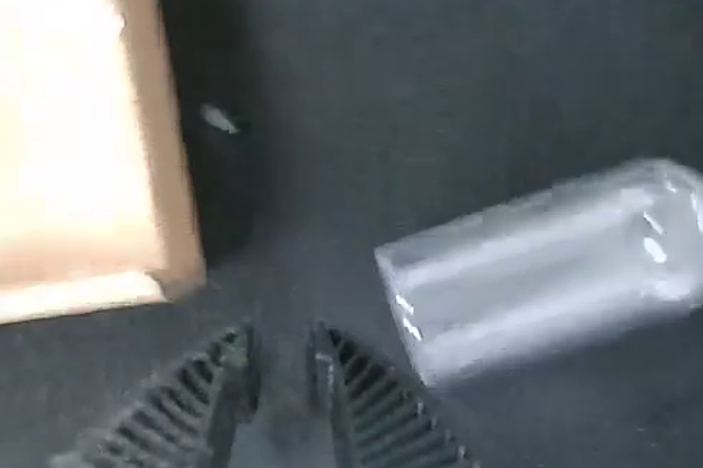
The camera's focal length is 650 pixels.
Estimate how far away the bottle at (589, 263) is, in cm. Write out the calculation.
Actual span ~ 5.1 cm
Edge pixels: (564, 183), (611, 334)
Span in pixels = sqrt((611 - 564)**2 + (334 - 183)**2) = 158 px
Depth = focal length * actual span / span in pixels = 650 * 5.1 / 158 = 21.0 cm
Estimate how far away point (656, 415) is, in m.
0.213
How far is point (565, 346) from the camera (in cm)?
21.3
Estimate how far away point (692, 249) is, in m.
0.199
